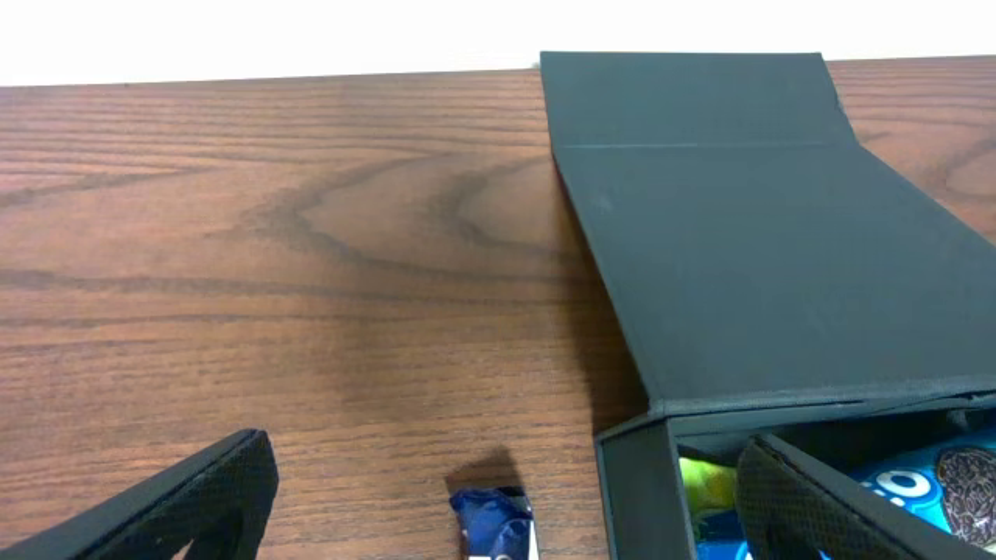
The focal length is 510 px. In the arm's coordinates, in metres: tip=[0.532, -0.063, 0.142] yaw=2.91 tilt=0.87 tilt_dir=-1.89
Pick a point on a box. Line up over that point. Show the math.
Box: pixel (800, 282)
Spot straight below the gripper: (467, 484)
Offset right in the image ≈ 0.143 m
Offset up in the image ≈ 0.083 m
Image right, in the arm's axes = (cos(yaw), sin(yaw)) = (cos(2.91), sin(2.91)) = (-0.973, 0.230)
Image up, in the arm's axes = (-sin(yaw), cos(yaw)) = (-0.230, -0.973)
Move = offset right × image right + offset up × image up = 0.143 × (-0.973, 0.230) + 0.083 × (-0.230, -0.973) = (-0.158, -0.048) m
Goal = tip + move = (0.532, -0.063) + (-0.158, -0.048) = (0.374, -0.111) m
Distance to move = √((-0.158)² + (-0.048)²) = 0.165 m
Lined up to begin with (within 0.02 m)? 0.165 ≥ 0.02, so no
